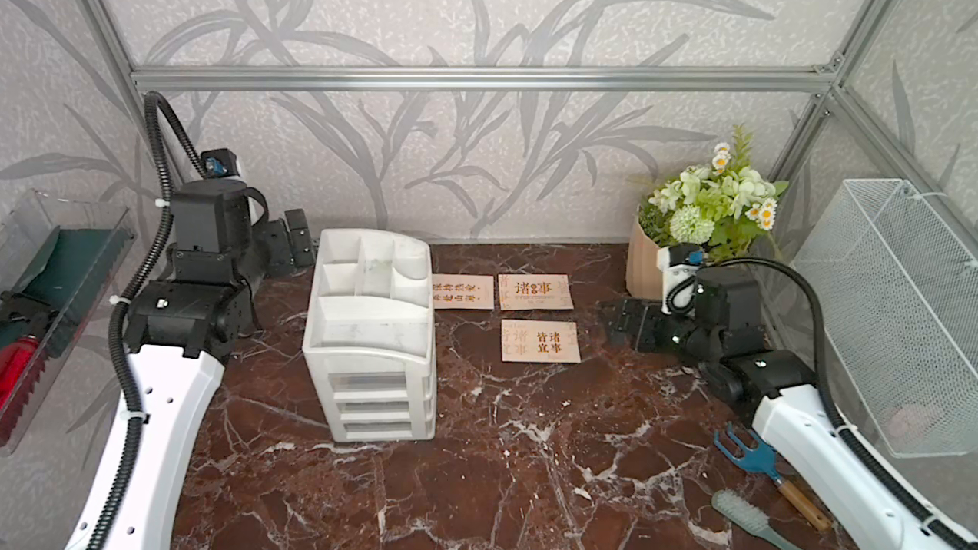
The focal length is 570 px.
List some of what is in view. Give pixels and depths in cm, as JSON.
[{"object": "black clamp tool", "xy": [39, 315], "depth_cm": 66.7}, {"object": "pink object in basket", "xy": [899, 424], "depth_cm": 73.2}, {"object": "red brush", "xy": [1, 398], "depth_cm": 59.1}, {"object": "green cloth", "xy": [67, 274], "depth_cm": 75.2}, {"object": "white wire mesh basket", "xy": [954, 371], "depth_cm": 61.8}]
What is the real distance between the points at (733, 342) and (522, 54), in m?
0.60
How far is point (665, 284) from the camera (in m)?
0.73
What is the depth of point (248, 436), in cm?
94.9
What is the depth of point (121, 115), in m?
0.97
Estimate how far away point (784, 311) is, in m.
1.16
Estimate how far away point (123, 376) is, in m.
0.44
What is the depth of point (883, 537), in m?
0.44
